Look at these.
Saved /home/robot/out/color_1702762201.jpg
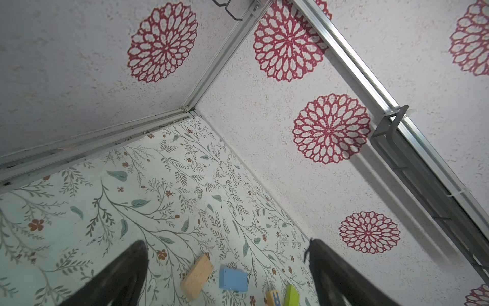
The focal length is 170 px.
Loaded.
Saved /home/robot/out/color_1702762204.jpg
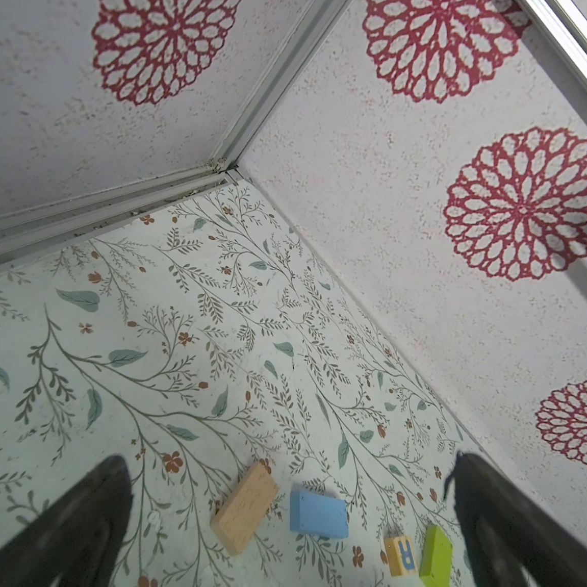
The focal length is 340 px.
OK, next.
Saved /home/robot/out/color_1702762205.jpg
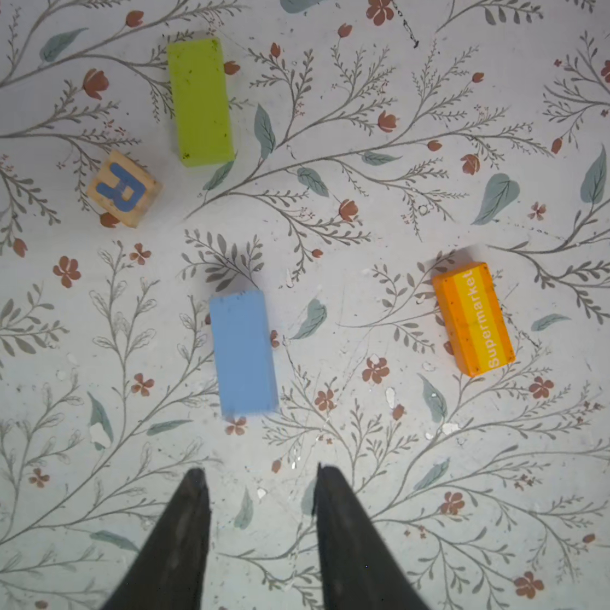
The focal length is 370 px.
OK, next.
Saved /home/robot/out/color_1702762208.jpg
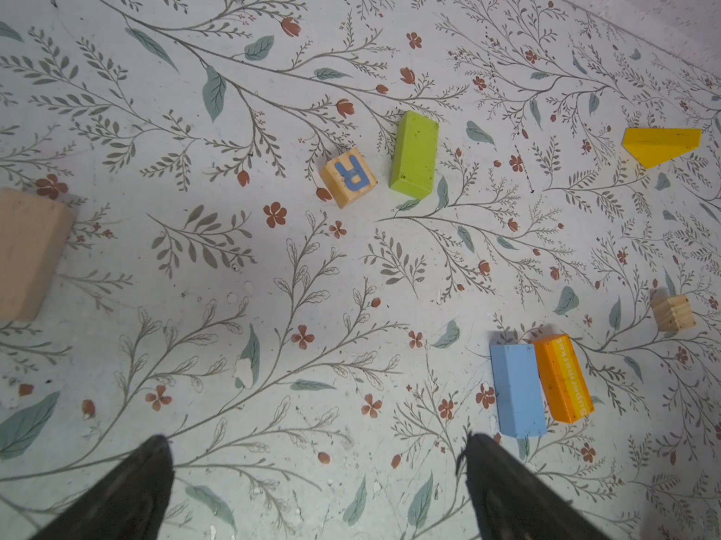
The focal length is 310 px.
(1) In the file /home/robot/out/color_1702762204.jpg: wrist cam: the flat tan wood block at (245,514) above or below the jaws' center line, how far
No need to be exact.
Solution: down by 20 cm
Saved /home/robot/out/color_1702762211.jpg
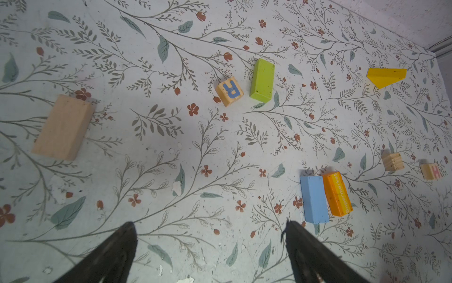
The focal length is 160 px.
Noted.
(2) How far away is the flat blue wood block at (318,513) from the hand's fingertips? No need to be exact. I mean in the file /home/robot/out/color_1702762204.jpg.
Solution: 28 cm
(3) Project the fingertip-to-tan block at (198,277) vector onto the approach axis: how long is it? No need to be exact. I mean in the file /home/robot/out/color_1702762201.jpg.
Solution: 11 cm
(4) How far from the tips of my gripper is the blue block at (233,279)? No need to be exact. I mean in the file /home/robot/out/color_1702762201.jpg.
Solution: 30 cm
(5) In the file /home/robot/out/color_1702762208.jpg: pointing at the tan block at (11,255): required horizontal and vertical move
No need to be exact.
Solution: left by 15 cm, up by 3 cm
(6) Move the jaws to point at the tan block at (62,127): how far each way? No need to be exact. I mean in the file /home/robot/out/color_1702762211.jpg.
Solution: left by 15 cm, up by 3 cm
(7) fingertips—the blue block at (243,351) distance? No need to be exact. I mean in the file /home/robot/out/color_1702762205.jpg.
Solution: 10 cm
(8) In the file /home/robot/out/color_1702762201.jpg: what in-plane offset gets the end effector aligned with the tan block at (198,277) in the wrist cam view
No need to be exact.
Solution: left by 5 cm, down by 22 cm
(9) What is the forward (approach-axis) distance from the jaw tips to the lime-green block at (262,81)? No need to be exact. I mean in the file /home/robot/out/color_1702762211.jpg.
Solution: 20 cm
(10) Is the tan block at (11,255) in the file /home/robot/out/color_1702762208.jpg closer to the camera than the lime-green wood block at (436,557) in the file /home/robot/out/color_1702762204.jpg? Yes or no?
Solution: yes
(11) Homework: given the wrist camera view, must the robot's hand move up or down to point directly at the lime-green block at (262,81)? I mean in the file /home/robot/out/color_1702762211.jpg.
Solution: up
